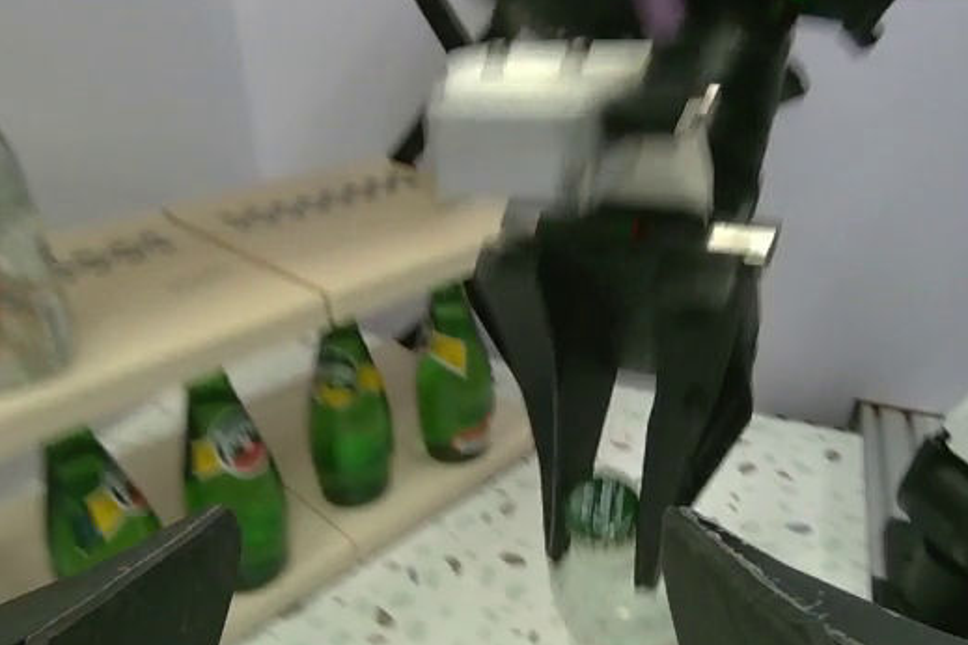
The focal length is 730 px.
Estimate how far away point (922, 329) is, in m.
0.714
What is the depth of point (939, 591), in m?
0.491
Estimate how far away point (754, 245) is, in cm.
19.5
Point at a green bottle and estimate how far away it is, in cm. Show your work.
Location: (234, 472)
Endpoints: (185, 503), (272, 464)
Apparent size = √((272 - 185)² + (503 - 464)²) = 95 px
Actual size ≈ 6.0 cm
Depth = focal length · actual size / apparent size = 730 · 6.0 / 95 = 46.1 cm
